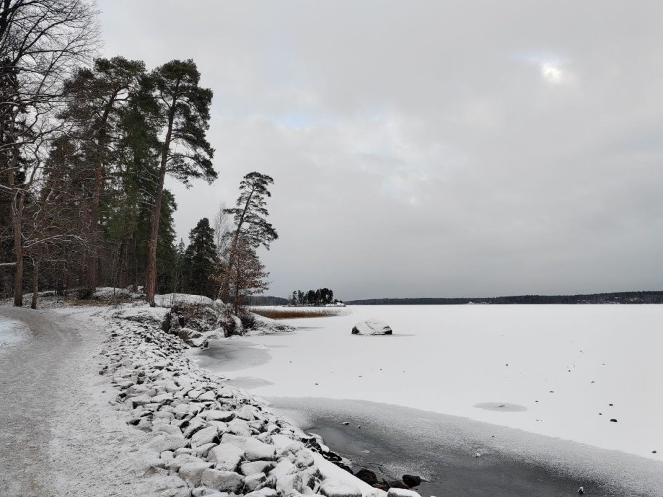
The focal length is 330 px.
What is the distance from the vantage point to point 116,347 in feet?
27.4

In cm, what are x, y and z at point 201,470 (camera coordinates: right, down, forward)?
(-100, 169, 251)

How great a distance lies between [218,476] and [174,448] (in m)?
0.87

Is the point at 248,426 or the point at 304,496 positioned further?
the point at 248,426

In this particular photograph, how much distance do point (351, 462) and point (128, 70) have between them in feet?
78.5

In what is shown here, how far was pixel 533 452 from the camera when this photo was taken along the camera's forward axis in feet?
13.8

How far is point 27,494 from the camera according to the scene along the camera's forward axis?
2.18 metres

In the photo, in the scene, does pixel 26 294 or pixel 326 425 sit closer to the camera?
pixel 326 425

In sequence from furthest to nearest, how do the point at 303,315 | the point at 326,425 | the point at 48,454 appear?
the point at 303,315 → the point at 326,425 → the point at 48,454

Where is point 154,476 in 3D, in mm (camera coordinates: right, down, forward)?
(-1356, 1747, 2516)

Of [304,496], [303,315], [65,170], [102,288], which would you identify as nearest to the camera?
[304,496]

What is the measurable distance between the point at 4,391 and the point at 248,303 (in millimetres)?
19904

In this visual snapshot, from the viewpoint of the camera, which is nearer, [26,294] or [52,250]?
[52,250]

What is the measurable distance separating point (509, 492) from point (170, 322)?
48.4 feet

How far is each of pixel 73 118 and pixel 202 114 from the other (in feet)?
35.4

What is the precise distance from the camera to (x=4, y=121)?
770cm

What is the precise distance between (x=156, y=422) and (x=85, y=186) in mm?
9985

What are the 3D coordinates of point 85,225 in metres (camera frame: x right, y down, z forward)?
(-11.08, -1.03, 14.78)

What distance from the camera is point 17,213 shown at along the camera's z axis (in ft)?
45.1

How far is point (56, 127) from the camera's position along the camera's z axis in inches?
281

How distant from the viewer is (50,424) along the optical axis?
11.3ft

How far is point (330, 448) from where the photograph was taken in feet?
14.1

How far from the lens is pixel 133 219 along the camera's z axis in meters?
27.4
